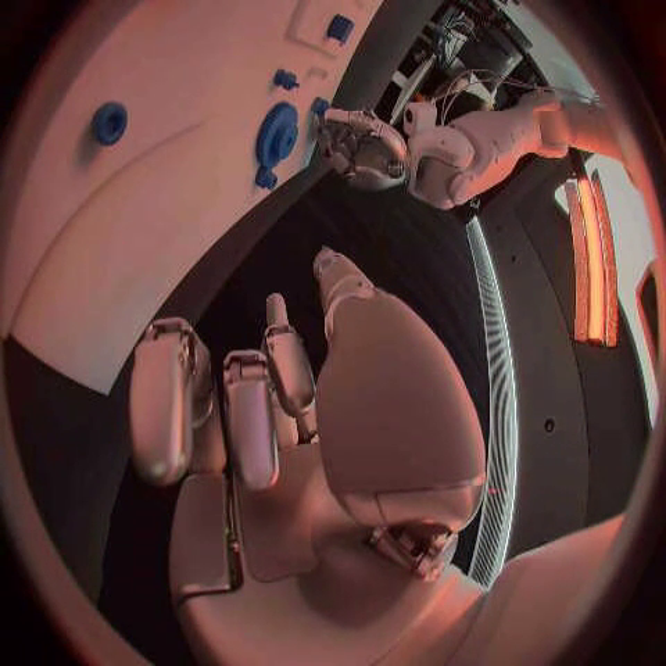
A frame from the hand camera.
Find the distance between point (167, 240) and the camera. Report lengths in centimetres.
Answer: 10.5
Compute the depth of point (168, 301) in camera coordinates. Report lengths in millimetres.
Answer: 148
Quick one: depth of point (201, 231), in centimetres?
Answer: 14.2
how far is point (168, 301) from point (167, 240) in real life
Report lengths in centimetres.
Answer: 6.6
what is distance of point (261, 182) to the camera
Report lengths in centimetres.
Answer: 17.6
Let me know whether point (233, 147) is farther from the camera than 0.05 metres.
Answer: Yes.
